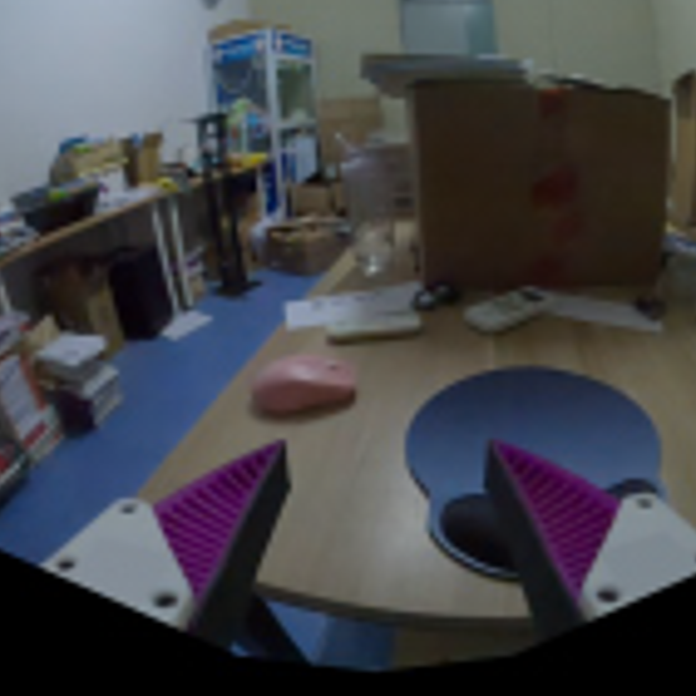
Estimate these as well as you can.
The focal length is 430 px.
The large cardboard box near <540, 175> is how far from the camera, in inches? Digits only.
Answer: 21.1
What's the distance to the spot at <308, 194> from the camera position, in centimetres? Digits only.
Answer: 321.5
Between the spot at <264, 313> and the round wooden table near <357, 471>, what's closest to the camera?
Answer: round wooden table near <357, 471>
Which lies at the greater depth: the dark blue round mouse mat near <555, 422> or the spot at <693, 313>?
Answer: spot at <693, 313>
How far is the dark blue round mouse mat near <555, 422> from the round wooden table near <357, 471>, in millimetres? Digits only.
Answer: 181
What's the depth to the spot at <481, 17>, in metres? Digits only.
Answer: 2.853
